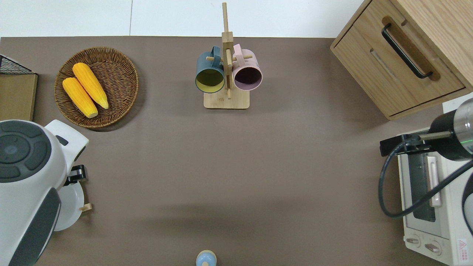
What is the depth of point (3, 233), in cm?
26.1
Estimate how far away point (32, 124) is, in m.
0.287
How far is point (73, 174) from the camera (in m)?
0.492
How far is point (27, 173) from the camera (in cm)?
26.3
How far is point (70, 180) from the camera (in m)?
0.523
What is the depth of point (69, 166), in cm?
40.4
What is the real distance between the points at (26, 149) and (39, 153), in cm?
1.2
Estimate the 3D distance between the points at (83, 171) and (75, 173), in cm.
2.6
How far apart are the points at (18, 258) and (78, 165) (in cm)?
25.0
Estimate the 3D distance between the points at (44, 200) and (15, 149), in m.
0.071
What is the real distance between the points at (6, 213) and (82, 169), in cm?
25.5
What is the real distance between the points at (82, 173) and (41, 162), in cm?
25.5
